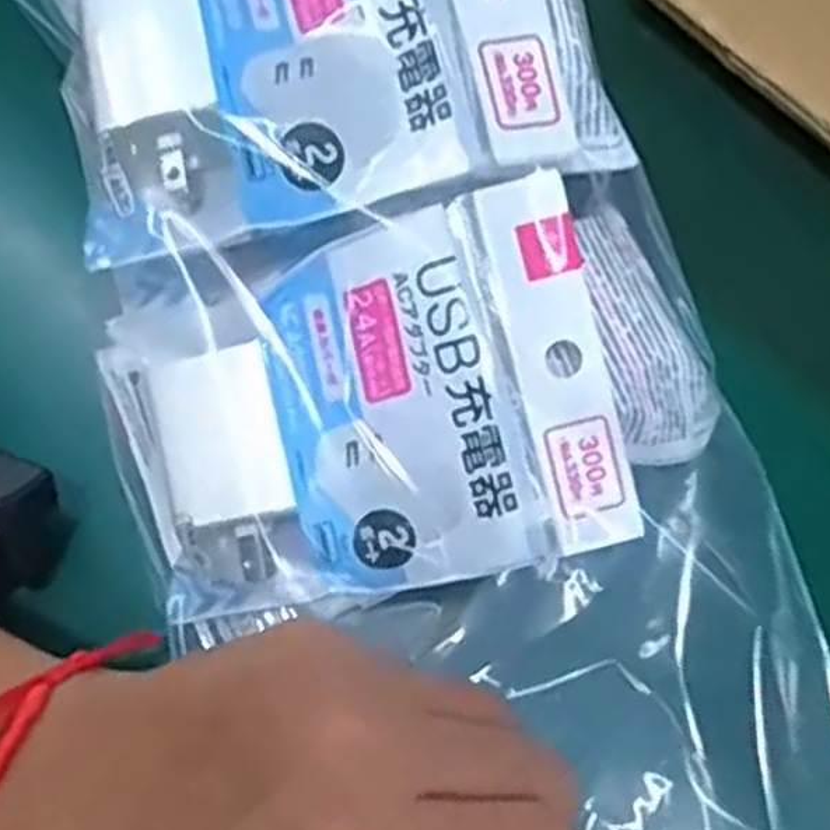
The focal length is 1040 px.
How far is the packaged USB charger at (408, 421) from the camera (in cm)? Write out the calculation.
Endpoints: (140, 491), (691, 336)
True span ~ 15.4 cm
Span in the image = sqrt((691 - 140)**2 + (491 - 336)**2) = 572 px
Depth = focal length * true span / span in the image = 1040 * 15.4 / 572 = 28.0 cm
